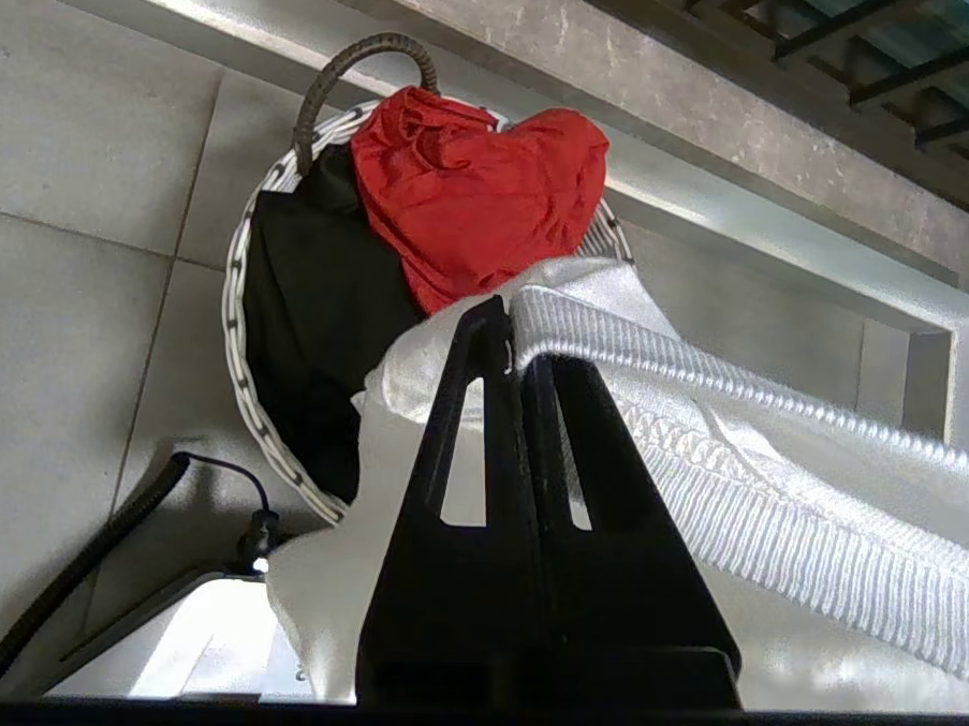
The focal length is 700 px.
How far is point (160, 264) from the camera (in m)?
0.798
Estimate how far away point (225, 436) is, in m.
0.814
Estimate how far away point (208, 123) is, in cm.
82.7
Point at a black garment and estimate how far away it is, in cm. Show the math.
Pixel: (332, 306)
Edges: (249, 363), (409, 292)
Span in pixels = √((409 - 249)² + (363 - 292)²) = 175 px
Real span ≈ 13.4 cm
Distance from the camera = focal length · real span / span in pixels = 700 · 13.4 / 175 = 53.6 cm
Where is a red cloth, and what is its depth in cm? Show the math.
Pixel: (479, 196)
Edges: (371, 223), (591, 123)
Span in pixels = √((591 - 371)² + (223 - 123)²) = 242 px
Real span ≈ 20.1 cm
Distance from the camera = focal length · real span / span in pixels = 700 · 20.1 / 242 = 58.1 cm
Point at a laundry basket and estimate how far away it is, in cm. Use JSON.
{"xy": [312, 137], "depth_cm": 53.2}
